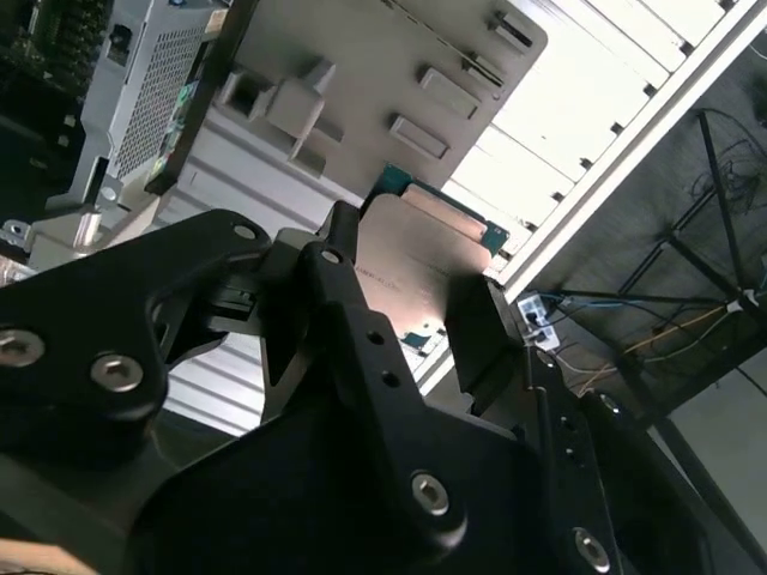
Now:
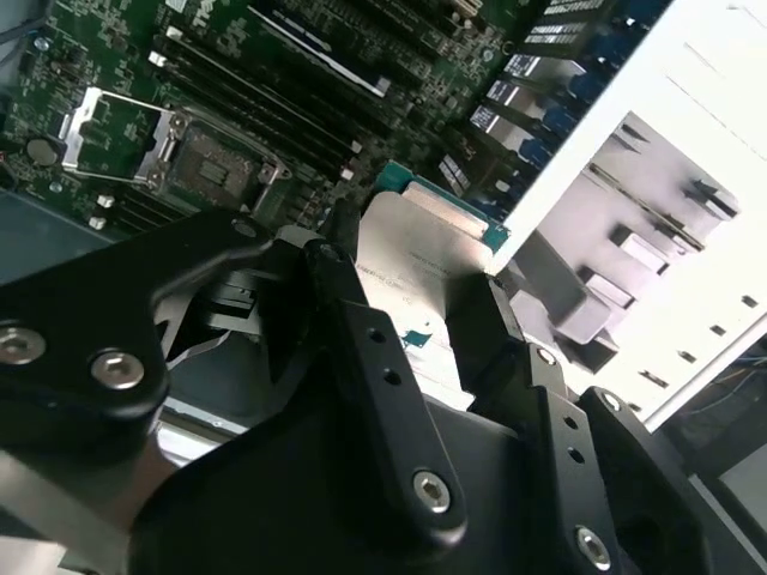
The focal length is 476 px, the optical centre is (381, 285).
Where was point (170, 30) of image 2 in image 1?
out of view
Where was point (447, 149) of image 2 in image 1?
out of view
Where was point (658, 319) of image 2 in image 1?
[488, 179]
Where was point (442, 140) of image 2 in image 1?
out of view
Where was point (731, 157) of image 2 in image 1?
out of view
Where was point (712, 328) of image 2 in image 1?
[549, 193]
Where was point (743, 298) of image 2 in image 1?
[578, 159]
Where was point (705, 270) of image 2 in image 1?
[529, 122]
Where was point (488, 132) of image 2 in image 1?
out of view
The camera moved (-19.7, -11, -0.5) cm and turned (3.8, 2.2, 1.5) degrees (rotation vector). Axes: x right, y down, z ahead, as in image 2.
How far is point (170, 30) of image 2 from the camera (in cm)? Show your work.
Match in image 1: out of view, so can't triangulate
Depth ≈ 30.4 cm
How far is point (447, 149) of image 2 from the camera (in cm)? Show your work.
Match in image 1: out of view, so can't triangulate
Depth ≈ 36.1 cm
